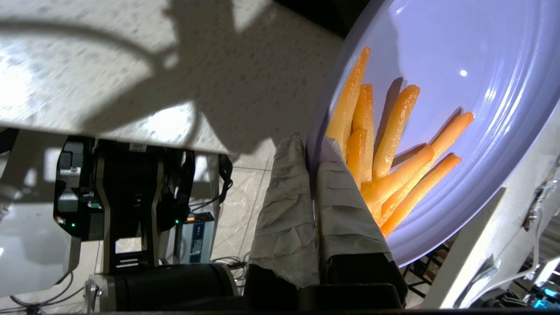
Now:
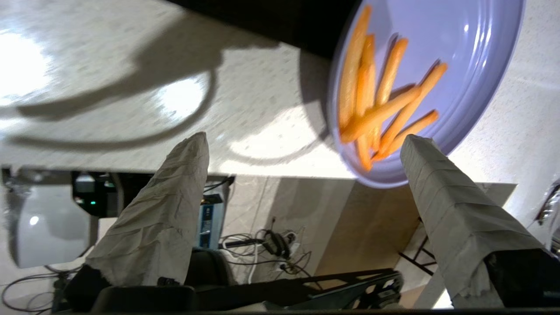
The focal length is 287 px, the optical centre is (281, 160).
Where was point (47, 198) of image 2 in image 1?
[26, 217]
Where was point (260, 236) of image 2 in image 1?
[247, 259]
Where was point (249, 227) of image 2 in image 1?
[237, 250]
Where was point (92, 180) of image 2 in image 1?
[76, 199]
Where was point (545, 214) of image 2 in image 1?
[530, 220]
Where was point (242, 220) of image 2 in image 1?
[230, 242]
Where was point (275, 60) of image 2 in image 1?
[307, 44]
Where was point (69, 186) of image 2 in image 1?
[51, 205]
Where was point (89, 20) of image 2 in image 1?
out of view
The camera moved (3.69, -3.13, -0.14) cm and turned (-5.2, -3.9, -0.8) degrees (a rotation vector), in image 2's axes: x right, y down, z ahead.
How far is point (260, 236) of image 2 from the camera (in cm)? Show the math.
Match in image 1: (247, 259)
Lens distortion: small
Without the rotation = (247, 259) rotated by (5.2, 3.9, 0.8) degrees = (266, 230)
Shift in x = 266 - 260 = 6 px, too small to triangulate
Depth by eye ≈ 141.9 cm
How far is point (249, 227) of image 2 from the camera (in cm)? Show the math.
Match in image 1: (237, 250)
Lens distortion: small
Without the rotation = (237, 250) rotated by (5.2, 3.9, 0.8) degrees = (257, 221)
Shift in x = 257 - 249 = 8 px, too small to triangulate
Depth by eye ≈ 135.6 cm
